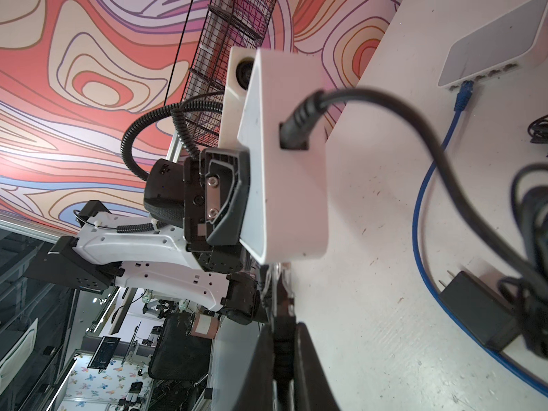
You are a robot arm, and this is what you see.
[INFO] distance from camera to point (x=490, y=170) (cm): 24
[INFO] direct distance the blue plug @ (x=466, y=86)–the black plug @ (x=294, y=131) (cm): 34
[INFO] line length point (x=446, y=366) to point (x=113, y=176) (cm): 81
